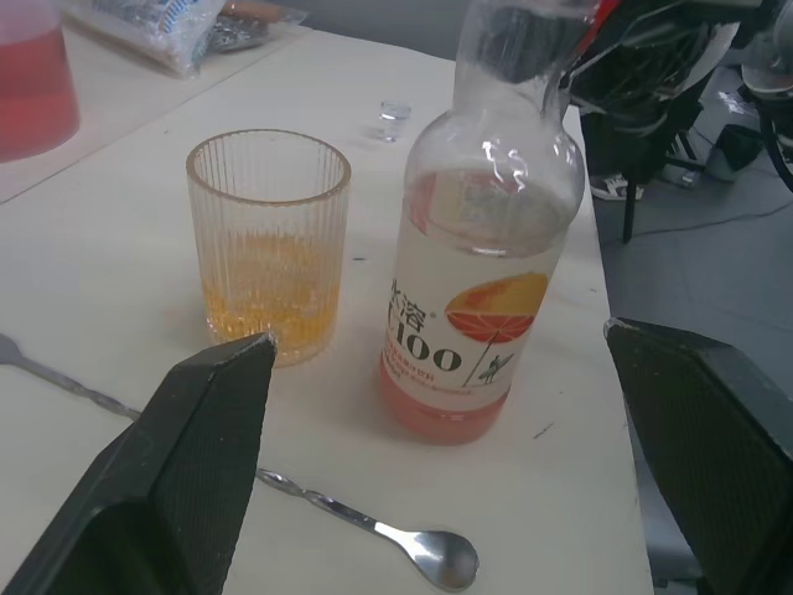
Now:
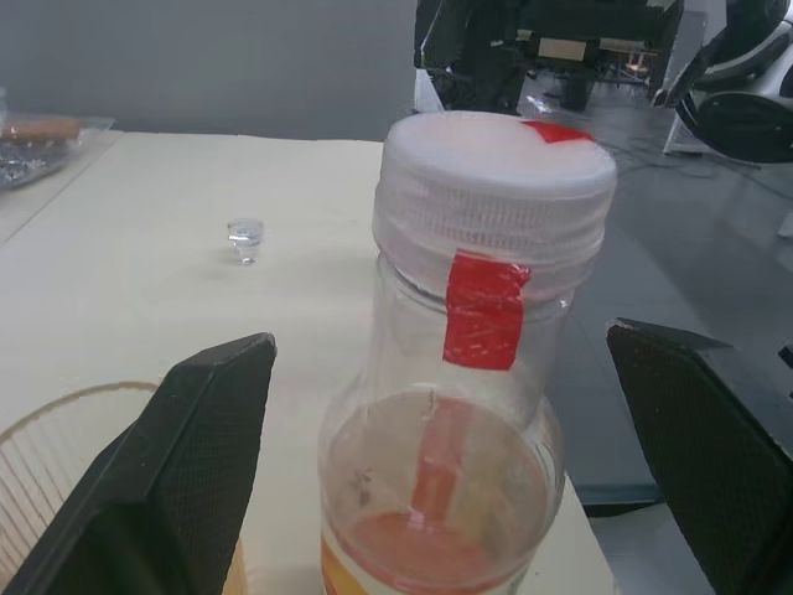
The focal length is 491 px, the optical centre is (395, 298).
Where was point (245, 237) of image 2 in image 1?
[393, 117]
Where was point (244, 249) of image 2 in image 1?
[389, 129]
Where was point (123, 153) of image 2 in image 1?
[308, 43]
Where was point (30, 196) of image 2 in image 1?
[234, 60]
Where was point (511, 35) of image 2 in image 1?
out of view
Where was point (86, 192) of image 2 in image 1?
[274, 65]
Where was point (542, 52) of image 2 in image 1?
out of view
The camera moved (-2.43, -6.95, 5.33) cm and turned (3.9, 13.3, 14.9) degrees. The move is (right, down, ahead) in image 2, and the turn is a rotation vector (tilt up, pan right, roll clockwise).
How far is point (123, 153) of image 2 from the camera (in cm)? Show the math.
Same point in image 1: (308, 43)
Lens distortion: small
With the camera's turn undone = (308, 43) rotated by (-3.9, -13.3, -14.9) degrees = (125, 111)
Disparity in y = 111 - 153 = -42 px
Pixels from centre = 111 - 298 = -187 px
Depth = (focal length * move down - pixels from centre * move ahead) / disparity = (491 * (-6.95) - (-187) * 5.33) / (-42) = (-3412.45 - (-996.71)) / (-42) = -2415.74 / (-42) = 57.5 cm
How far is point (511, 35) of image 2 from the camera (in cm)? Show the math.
Same point in image 1: out of view, so can't triangulate
Estimated depth: about 20.9 cm
